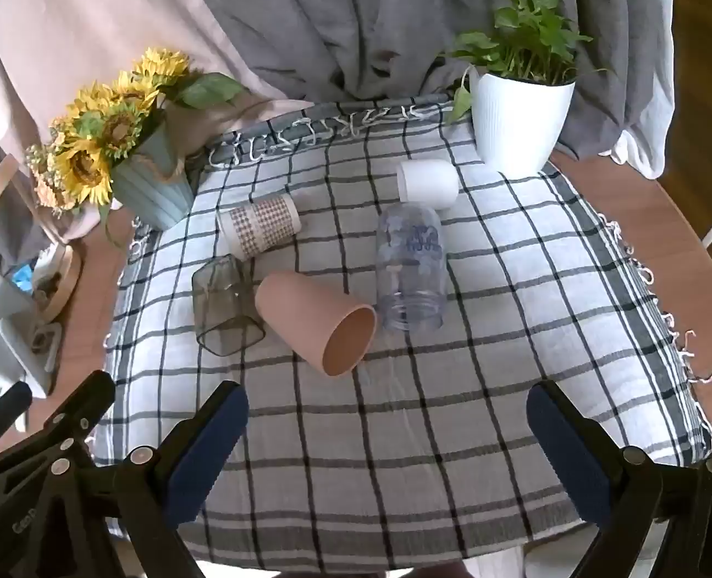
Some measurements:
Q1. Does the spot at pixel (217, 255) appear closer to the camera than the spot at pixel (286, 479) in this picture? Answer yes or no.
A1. No.

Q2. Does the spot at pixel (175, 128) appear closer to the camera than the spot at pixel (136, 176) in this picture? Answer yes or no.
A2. No.

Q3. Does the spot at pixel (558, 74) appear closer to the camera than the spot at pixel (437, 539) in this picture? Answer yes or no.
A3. No.

